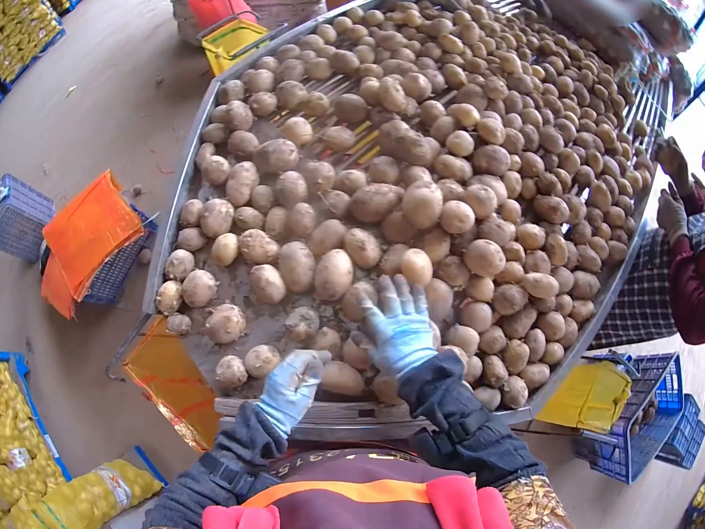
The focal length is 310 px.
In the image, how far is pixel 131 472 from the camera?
856mm

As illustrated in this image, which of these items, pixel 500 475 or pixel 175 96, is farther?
pixel 175 96

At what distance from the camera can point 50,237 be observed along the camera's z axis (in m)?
0.95

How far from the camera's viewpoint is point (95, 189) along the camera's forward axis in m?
1.04

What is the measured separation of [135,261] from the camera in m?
1.27

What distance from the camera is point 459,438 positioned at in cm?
33.4

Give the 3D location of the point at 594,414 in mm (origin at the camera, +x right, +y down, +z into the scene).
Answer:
(702, 407, 600)

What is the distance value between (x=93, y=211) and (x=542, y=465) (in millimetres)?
1625

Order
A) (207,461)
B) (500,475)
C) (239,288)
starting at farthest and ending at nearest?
(239,288) > (207,461) > (500,475)

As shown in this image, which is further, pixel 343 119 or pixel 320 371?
pixel 343 119

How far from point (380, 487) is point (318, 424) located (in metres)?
0.23

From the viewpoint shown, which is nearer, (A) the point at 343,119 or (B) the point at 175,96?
(A) the point at 343,119

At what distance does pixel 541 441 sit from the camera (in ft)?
4.10

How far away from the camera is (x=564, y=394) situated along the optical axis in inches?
29.77

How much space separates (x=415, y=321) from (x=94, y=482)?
130.5 centimetres

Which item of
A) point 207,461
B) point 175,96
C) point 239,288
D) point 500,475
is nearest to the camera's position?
point 500,475

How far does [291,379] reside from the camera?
0.37m

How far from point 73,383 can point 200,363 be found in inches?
62.13

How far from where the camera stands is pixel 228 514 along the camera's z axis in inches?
6.46

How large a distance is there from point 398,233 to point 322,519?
444 millimetres

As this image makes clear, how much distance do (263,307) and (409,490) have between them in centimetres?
41.2

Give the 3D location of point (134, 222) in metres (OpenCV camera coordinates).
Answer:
(-0.894, -0.184, 1.048)

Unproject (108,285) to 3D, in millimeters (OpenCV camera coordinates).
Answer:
(-1145, 90, 1130)
